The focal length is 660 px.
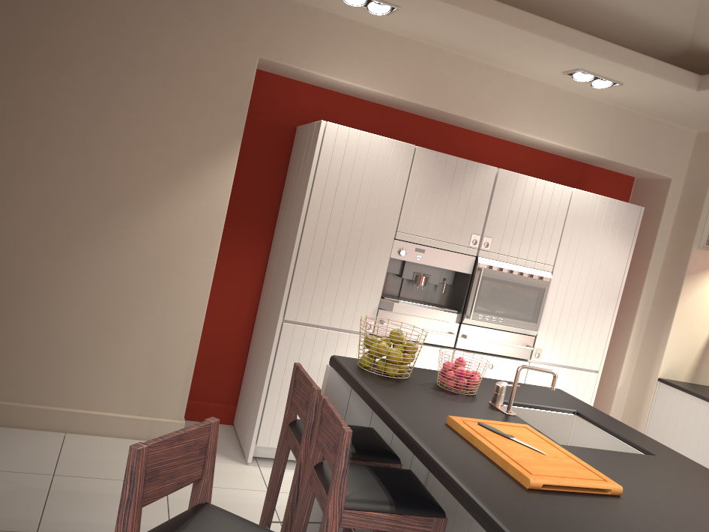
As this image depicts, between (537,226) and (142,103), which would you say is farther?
(537,226)

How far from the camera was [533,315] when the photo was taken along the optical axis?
188 inches

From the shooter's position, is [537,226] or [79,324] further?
[537,226]

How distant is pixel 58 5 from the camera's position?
3879 millimetres

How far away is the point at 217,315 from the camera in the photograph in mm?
4854

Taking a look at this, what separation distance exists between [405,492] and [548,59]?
307 cm

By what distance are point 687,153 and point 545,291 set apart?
1.81 meters

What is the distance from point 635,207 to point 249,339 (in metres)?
3.03

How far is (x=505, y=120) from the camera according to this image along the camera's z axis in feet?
15.9

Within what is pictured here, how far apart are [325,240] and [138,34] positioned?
1.68 metres

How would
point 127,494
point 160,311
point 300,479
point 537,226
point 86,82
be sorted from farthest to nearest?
1. point 537,226
2. point 160,311
3. point 86,82
4. point 300,479
5. point 127,494

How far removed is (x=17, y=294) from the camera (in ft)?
13.2

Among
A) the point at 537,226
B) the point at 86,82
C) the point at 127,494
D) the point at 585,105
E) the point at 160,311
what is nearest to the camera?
the point at 127,494

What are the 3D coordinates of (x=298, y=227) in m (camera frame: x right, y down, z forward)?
(-0.35, -0.24, 4.20)

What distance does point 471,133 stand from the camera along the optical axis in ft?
17.2

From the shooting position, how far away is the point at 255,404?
174 inches

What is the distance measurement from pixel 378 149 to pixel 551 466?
2.53 metres

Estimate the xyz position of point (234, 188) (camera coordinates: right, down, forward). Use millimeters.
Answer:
(-855, -555, 4759)

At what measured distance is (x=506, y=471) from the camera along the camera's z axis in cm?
220

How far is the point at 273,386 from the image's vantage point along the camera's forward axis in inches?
169

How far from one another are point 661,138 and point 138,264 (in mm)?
4078

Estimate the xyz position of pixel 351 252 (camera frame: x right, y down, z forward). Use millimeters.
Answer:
(-17, -85, 4319)

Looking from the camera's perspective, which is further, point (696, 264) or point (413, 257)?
point (696, 264)
